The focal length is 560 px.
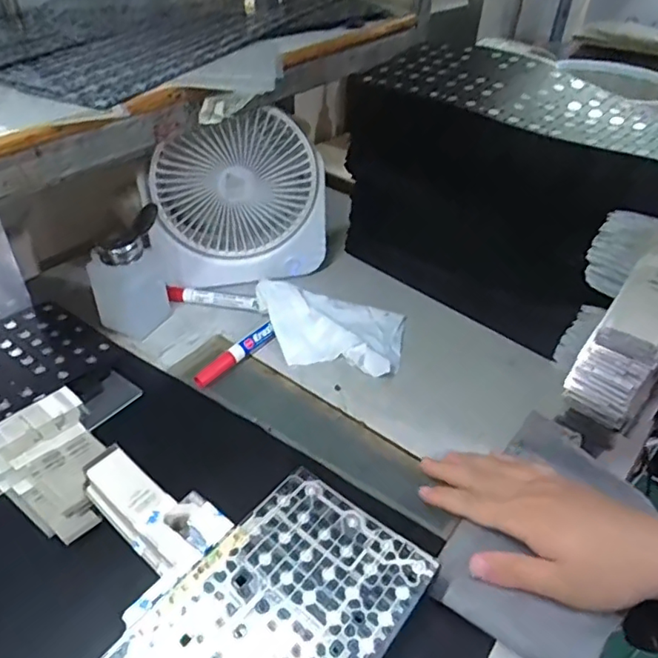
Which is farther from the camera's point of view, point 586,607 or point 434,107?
point 434,107

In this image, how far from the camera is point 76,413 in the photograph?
0.461 metres

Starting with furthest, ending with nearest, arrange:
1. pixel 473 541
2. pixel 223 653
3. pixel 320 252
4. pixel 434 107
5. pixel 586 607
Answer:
pixel 320 252 → pixel 434 107 → pixel 473 541 → pixel 586 607 → pixel 223 653

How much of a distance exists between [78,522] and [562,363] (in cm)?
44.3

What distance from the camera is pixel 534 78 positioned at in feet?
1.677

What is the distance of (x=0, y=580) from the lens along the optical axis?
372 millimetres

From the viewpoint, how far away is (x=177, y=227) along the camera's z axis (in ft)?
1.943

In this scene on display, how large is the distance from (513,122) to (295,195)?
9.34 inches

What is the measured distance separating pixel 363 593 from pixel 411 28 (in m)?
0.537

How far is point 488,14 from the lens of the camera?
48.90 inches

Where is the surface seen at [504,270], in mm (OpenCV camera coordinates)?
(172, -57, 549)

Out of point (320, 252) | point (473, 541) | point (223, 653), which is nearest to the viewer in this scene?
point (223, 653)

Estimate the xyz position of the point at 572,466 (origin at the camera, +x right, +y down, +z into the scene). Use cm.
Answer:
(19.3, 10.9, 44.3)

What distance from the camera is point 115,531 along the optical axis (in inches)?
15.52

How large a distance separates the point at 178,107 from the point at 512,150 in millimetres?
269

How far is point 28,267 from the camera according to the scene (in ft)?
2.244

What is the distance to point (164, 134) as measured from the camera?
409mm

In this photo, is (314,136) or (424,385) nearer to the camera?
(424,385)

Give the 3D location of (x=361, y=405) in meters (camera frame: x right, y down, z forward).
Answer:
(0.029, 0.070, 0.511)

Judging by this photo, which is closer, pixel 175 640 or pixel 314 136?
pixel 175 640

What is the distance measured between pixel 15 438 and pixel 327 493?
0.806 feet

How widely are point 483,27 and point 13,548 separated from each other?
1328mm

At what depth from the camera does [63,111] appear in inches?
13.89
